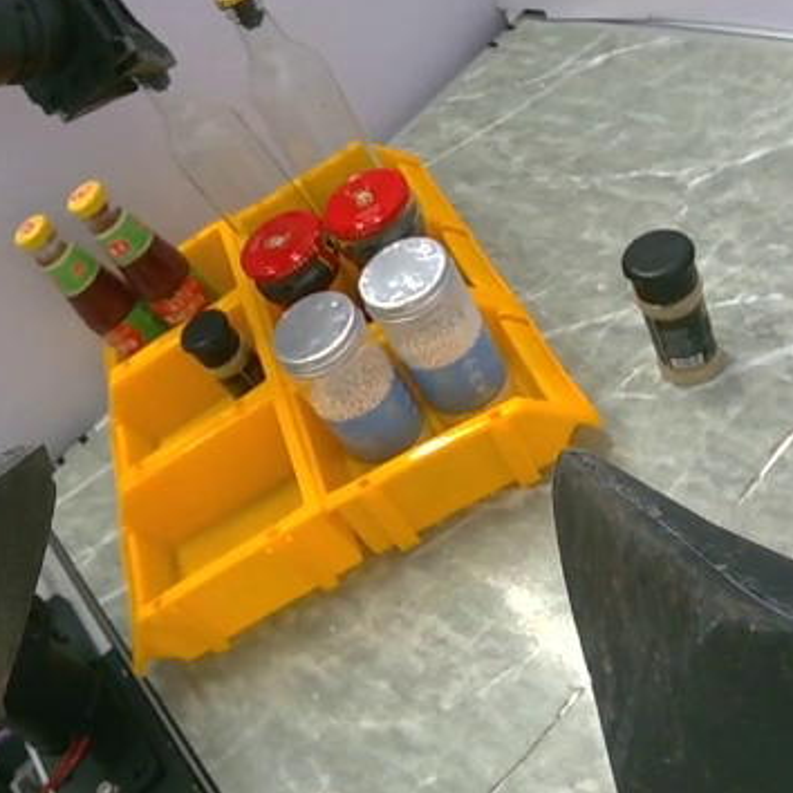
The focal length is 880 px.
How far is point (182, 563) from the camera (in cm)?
66.7
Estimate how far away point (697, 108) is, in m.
0.725
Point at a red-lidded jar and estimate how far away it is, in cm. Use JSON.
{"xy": [372, 209], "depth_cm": 60.5}
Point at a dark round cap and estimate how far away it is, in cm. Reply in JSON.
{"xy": [657, 263], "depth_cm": 50.1}
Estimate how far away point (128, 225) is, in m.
0.718
